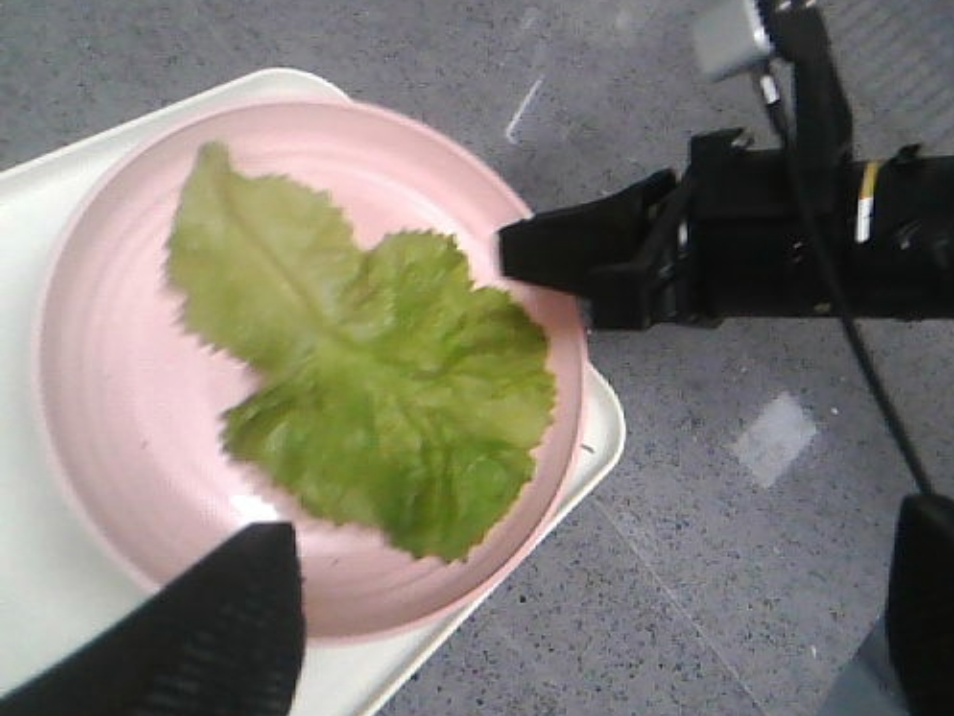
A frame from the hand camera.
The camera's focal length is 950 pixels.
State which way the pink plate at 135,396 must move sideways for it to be horizontally centred in the photo.
Right
If the lettuce at 398,411 marks the destination, how far should the pink plate at 135,396 travel left/right, up/down and forward/back as the camera sees it?
Right 96 millimetres, then down 7 millimetres, then forward 8 millimetres
Quick one: the lettuce narrower than 110 millimetres?
No
